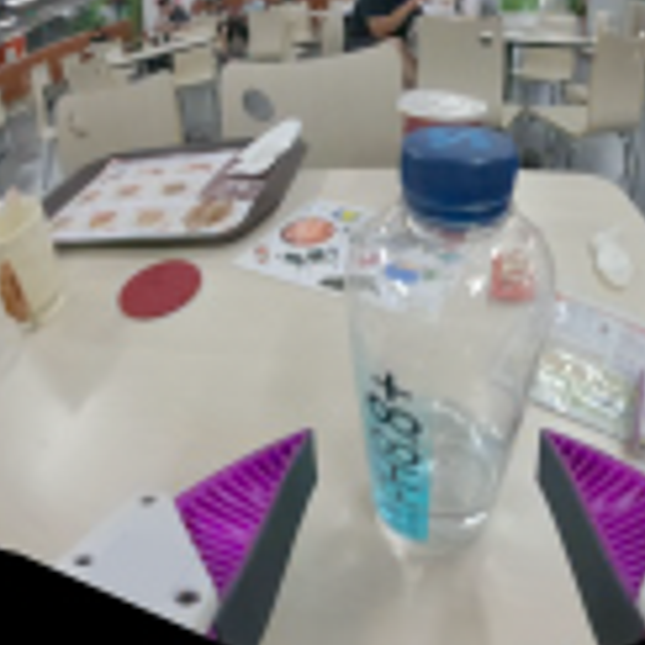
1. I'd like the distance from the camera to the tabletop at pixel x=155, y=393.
About 33.8 centimeters from the camera.
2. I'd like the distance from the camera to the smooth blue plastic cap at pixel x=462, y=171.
About 10.6 centimeters from the camera.
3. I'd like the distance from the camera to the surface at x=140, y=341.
About 38.5 centimeters from the camera.
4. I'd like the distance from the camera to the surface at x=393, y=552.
About 22.9 centimeters from the camera.
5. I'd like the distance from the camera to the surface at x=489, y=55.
About 140.5 centimeters from the camera.
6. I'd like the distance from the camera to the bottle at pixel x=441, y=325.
About 11.9 centimeters from the camera.
